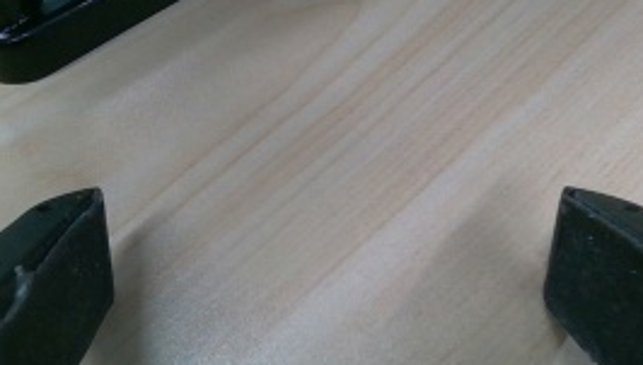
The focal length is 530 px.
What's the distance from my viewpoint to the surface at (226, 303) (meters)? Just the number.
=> 0.099
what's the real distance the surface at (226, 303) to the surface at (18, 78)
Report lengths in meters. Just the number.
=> 0.073
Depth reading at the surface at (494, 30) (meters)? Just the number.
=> 0.137
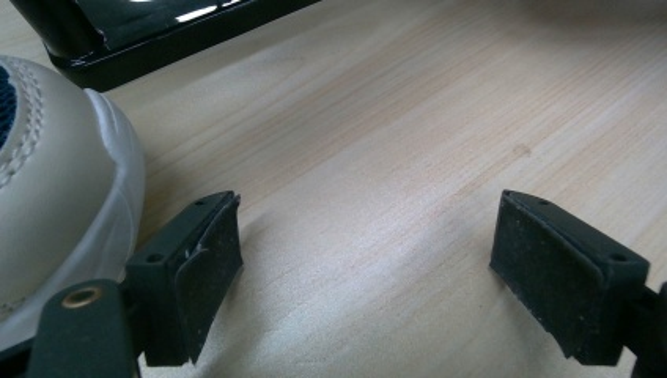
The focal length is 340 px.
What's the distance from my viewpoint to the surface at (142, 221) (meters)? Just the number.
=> 0.110
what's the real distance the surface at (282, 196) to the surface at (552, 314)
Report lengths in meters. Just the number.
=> 0.080
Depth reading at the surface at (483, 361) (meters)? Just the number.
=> 0.089
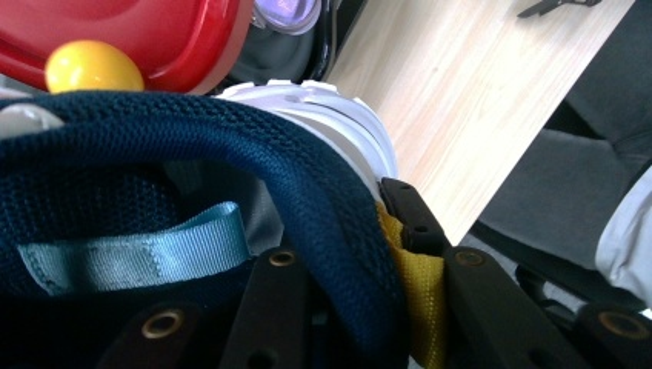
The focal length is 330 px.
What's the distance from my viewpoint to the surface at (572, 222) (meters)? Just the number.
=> 0.497
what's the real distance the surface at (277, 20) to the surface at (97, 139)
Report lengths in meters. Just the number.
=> 0.267
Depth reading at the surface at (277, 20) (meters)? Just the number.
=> 0.301
